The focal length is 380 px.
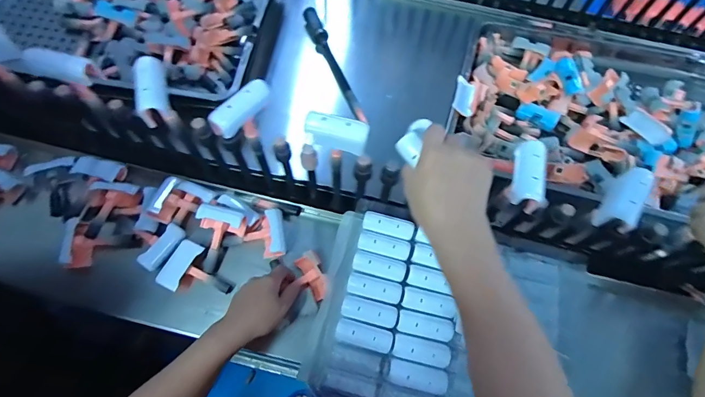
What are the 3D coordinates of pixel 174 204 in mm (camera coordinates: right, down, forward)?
(-289, 10, 631)

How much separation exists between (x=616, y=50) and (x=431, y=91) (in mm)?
438

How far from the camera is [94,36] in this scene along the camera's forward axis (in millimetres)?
748

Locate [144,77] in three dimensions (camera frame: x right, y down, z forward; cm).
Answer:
(-24.1, -14.0, 45.1)

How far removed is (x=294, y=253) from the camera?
638 millimetres

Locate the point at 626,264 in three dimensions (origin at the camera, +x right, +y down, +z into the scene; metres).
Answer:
(0.475, 0.114, 0.651)

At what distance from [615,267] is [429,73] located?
2.167 feet

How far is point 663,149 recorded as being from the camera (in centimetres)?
66.5

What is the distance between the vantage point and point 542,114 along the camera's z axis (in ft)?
2.354

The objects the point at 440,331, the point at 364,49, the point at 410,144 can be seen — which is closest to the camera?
the point at 410,144

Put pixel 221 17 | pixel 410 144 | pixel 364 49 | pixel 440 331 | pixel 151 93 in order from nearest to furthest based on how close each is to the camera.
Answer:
pixel 410 144 → pixel 151 93 → pixel 440 331 → pixel 221 17 → pixel 364 49

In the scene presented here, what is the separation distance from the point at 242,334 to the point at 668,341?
648 mm

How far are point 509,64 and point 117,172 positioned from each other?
773 mm

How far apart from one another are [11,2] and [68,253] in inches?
22.49

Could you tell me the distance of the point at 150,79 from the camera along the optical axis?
0.455 metres

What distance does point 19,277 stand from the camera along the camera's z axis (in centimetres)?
61.6

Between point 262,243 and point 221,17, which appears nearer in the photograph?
point 262,243

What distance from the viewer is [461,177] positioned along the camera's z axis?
372mm

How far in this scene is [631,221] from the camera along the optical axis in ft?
1.326

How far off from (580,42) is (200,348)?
0.909 m

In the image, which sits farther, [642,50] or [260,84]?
[642,50]

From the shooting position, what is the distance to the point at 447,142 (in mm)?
402

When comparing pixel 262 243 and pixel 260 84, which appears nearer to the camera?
pixel 260 84
